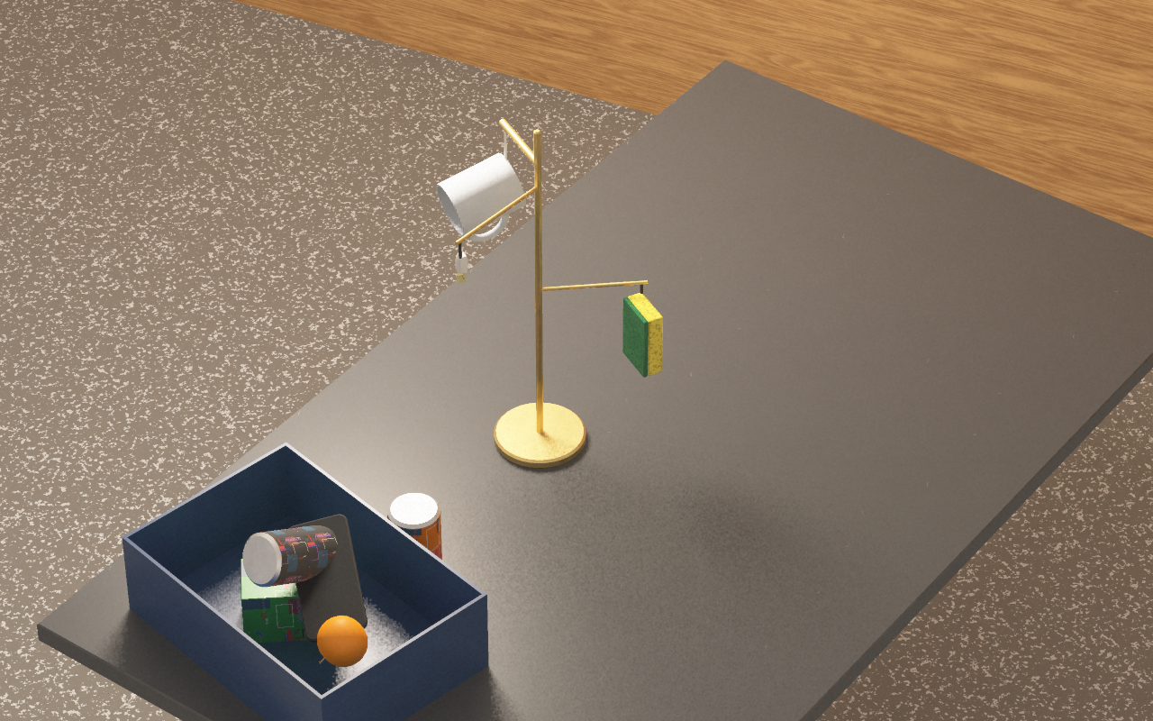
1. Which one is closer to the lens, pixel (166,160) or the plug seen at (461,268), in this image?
plug seen at (461,268)
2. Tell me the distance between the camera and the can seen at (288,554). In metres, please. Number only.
4.37
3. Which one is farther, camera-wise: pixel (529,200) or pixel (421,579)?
pixel (529,200)
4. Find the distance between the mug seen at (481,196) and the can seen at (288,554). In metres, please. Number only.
0.53
